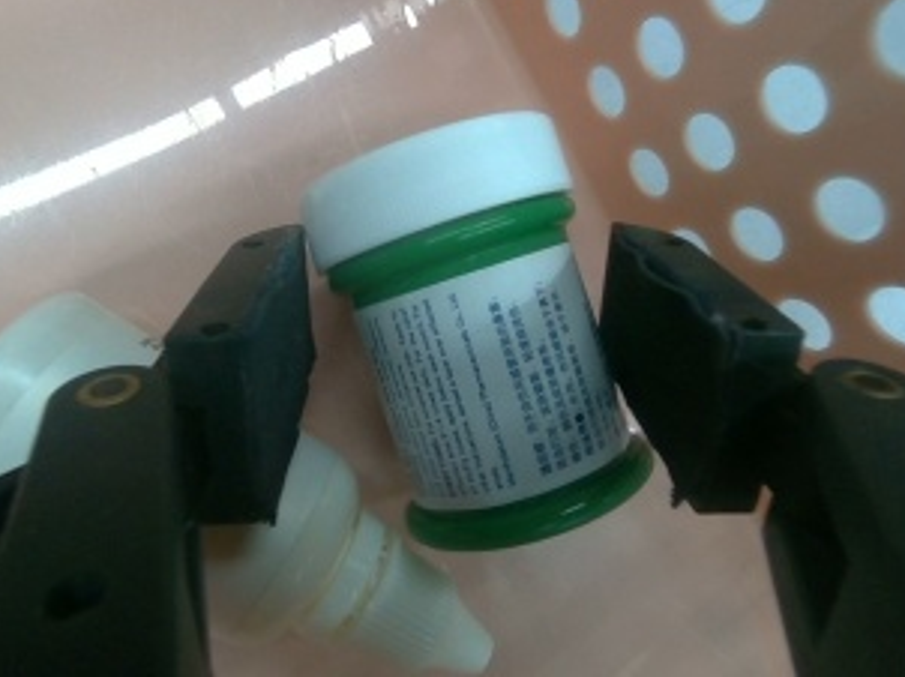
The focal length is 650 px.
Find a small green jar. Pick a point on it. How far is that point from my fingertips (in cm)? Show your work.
Where the fingertips would meet: pixel (451, 290), depth: about 10.8 cm
Small green jar: pixel (439, 217), depth: about 8.9 cm
Ahead = object depth - fingertip depth = 8.9 - 10.8 = -1.9 cm
Right of the fingertips: about -0.3 cm
Down from the fingertips: about -0.9 cm
Total distance = sqrt(ahead^2 + right^2 + down^2) = sqrt((-1.9)^2 + (-0.3)^2 + (-0.9)^2) = 2.1 cm
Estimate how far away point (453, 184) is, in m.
0.089
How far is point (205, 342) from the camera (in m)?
0.068
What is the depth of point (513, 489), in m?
0.093
